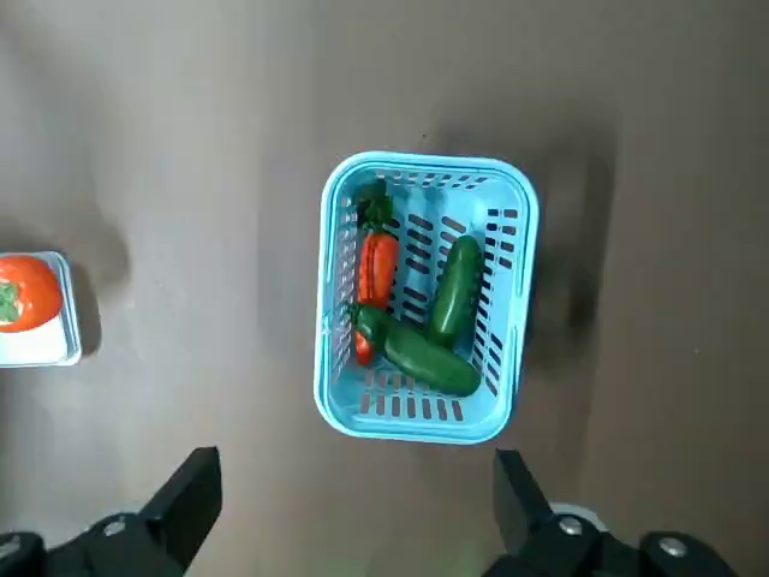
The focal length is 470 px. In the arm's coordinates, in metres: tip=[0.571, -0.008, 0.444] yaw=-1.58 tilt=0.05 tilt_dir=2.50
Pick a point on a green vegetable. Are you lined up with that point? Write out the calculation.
Green vegetable: pixel (423, 360)
Where the gripper would land: (390, 283)
Offset right in the picture ≈ 0.039 m
Offset up in the picture ≈ -0.082 m
Picture right, in the arm's axes = (cos(yaw), sin(yaw)) = (cos(-1.58), sin(-1.58)) = (-0.009, -1.000)
Picture up, in the arm's axes = (-sin(yaw), cos(yaw)) = (1.000, -0.009)
Move = offset right · picture right + offset up · picture up = 0.039 · (-0.009, -1.000) + (-0.082) · (1.000, -0.009) = (-0.082, -0.038) m
New position = tip + move = (0.571, -0.008) + (-0.082, -0.038) = (0.489, -0.046) m
Distance to move = √((-0.082)² + (-0.038)²) = 0.090 m
Lined up (within 0.02 m)? 0.090 ≥ 0.02, so no
